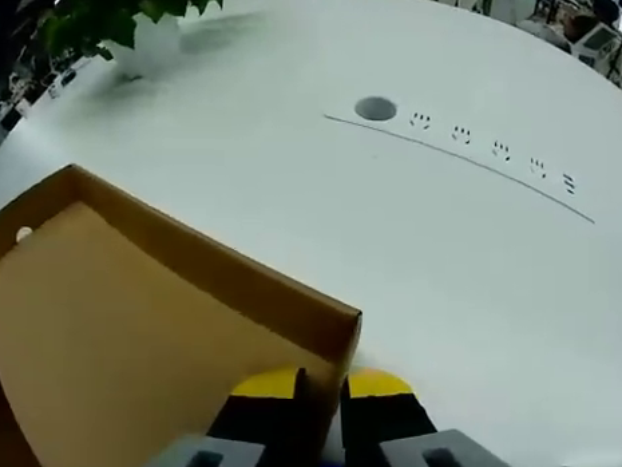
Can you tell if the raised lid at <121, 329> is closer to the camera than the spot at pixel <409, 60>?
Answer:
yes
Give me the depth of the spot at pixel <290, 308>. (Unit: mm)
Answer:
approx. 135mm
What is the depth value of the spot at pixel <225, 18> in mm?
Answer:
approx. 516mm
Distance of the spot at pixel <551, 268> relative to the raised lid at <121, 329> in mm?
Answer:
approx. 317mm
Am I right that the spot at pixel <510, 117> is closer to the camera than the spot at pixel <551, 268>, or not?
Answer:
no
